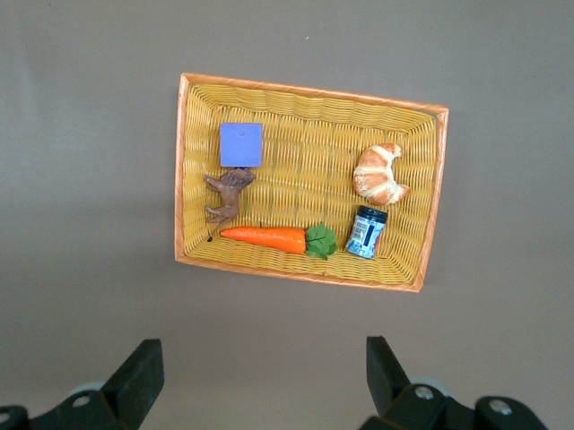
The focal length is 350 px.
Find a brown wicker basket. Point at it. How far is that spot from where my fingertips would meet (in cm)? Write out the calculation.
Where the fingertips would meet: pixel (266, 342), depth ~ 16.4 cm
Brown wicker basket: pixel (317, 130), depth ~ 56.4 cm
Forward = object depth - fingertip depth = 56.4 - 16.4 = 40.0 cm
Right of the fingertips ~ 5.7 cm
Down from the fingertips ~ -20.0 cm
Total distance = sqrt(forward**2 + right**2 + down**2) = sqrt(40.0**2 + 5.7**2 + (-20.0)**2) = 45.1 cm
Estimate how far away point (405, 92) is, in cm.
55.8
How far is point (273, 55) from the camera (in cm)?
55.1
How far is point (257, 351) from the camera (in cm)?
62.6
